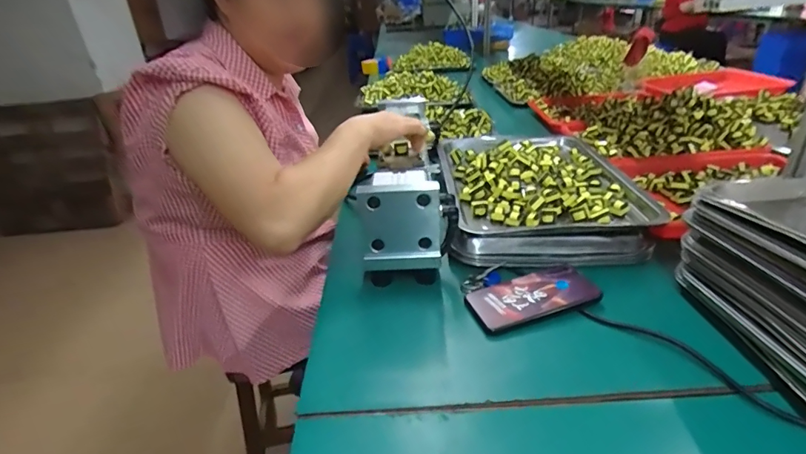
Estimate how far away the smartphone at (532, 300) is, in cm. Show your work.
Opposite edges: (474, 316), (588, 279)
True span parallel to the image plane: about 14.6 cm
Apparent span = sqrt((588 - 474)^2 + (316 - 279)^2) = 120 px
Focal length: about 440 px
Depth = focal length * true span / apparent span = 440 * 14.6 / 120 = 53.5 cm
